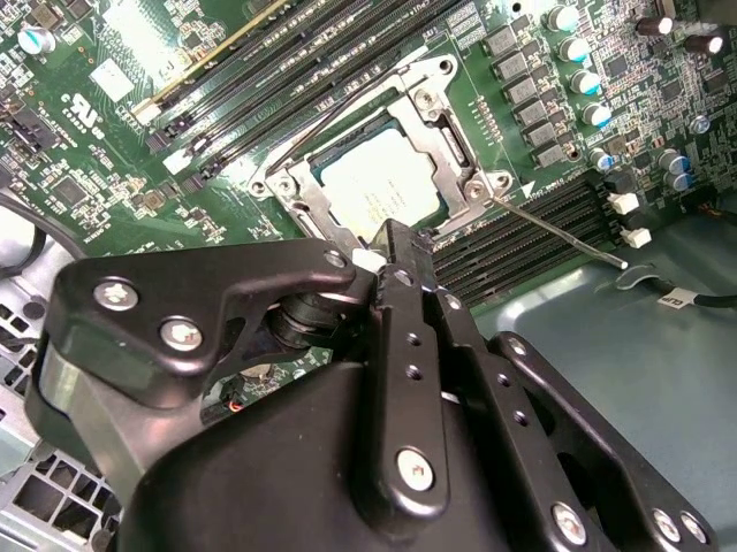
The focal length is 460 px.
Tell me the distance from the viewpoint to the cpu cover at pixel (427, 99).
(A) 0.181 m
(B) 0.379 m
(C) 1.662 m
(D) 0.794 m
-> (A)
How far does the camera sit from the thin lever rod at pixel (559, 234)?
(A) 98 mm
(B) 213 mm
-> (B)
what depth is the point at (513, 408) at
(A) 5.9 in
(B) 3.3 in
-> (B)
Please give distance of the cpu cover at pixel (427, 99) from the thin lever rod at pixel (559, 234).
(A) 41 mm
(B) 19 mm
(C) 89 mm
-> (C)
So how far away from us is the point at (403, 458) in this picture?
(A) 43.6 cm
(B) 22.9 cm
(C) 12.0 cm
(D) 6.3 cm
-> (D)
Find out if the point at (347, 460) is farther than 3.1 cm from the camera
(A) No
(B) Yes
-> (B)
